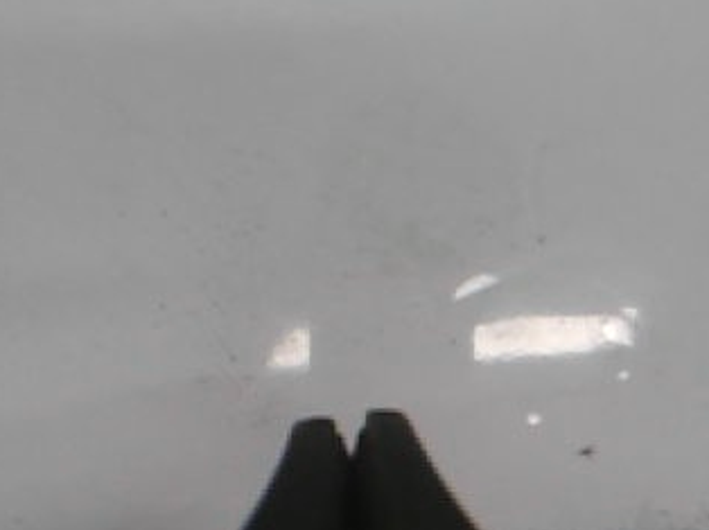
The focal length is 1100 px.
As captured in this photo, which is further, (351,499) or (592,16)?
(592,16)

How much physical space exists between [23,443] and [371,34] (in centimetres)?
7.4

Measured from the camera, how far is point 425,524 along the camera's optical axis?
90 mm

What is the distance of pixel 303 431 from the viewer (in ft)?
0.363

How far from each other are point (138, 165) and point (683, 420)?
0.082 metres

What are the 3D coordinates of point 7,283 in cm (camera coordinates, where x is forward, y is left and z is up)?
(15.4, 4.8, -0.2)

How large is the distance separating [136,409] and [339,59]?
0.184 feet

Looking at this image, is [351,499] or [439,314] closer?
[351,499]

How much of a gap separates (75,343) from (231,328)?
22mm

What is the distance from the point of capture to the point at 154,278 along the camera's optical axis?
0.504 ft

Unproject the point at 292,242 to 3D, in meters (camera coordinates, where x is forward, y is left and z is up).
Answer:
(0.153, 0.009, 0.003)

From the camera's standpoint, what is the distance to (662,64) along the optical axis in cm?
15.2

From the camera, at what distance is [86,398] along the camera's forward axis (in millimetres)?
154

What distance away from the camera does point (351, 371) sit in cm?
15.2

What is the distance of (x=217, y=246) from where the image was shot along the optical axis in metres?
0.153

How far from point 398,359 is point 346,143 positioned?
3.1 centimetres

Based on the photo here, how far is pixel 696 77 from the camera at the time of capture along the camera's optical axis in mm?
151

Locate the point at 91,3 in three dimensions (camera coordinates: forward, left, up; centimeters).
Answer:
(15.5, 3.7, 3.7)

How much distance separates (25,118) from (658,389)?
0.310ft

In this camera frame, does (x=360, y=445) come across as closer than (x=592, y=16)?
Yes

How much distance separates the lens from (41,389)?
154 millimetres
